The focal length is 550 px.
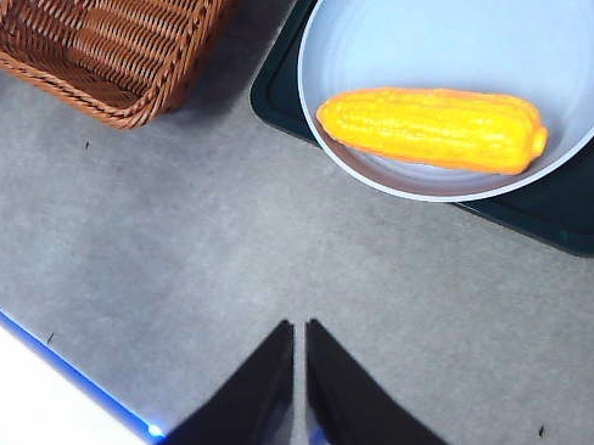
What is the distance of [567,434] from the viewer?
30.0cm

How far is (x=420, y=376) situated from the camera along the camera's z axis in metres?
0.331

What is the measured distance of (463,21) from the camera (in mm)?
362

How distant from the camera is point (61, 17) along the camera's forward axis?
463mm

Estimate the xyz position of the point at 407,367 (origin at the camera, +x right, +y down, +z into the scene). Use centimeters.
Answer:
(6.6, 8.8, 33.4)

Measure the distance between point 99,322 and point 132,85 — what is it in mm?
187

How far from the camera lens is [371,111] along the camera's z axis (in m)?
0.324

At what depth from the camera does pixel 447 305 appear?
0.334m

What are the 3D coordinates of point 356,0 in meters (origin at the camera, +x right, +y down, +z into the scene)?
(0.041, -0.155, 0.379)

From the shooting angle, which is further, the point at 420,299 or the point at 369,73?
the point at 369,73

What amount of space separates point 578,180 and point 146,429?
32.0 cm

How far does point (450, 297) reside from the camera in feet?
1.097

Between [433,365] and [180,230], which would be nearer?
[433,365]

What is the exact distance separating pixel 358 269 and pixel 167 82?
0.177 meters

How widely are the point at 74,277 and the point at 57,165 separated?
0.100m

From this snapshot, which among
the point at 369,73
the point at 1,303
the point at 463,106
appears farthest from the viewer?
the point at 1,303

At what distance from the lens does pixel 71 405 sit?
0.406 meters

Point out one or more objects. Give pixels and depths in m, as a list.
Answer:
- wicker basket (106, 35): 0.461 m
